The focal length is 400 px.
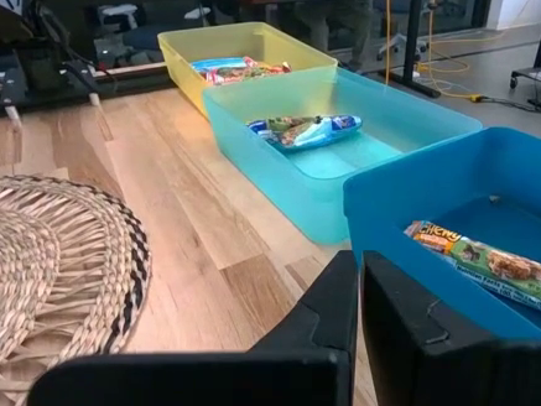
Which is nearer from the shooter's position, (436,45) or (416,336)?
(416,336)

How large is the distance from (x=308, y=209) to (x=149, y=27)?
3059 millimetres

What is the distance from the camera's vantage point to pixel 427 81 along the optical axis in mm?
3116

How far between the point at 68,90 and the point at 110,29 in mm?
2820

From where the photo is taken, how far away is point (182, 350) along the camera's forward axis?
0.249 metres

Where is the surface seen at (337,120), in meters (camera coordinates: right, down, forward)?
(0.079, -0.096, 0.467)

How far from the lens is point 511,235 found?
0.313 meters

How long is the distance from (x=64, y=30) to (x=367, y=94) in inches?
18.53

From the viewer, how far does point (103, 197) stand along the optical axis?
40.2 centimetres

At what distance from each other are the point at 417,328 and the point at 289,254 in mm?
255

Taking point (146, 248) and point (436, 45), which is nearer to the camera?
point (146, 248)

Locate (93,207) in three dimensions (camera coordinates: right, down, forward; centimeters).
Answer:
(-15.9, 0.4, 38.8)

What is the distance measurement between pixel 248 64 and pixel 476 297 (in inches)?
21.93

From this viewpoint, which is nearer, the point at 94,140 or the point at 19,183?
the point at 19,183

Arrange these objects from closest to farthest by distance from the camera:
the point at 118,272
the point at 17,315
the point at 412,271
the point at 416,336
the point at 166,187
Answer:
the point at 416,336
the point at 412,271
the point at 17,315
the point at 118,272
the point at 166,187

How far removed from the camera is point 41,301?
29.0cm

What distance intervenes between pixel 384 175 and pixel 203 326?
0.162 metres

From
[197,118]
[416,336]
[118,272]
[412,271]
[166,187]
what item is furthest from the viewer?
[197,118]

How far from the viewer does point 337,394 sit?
0.119ft

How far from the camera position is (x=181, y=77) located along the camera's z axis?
0.610 meters

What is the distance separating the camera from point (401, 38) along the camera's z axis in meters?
3.414

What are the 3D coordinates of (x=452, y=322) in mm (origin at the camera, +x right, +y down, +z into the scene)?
(30, 20, 63)

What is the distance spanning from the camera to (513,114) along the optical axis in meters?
2.554
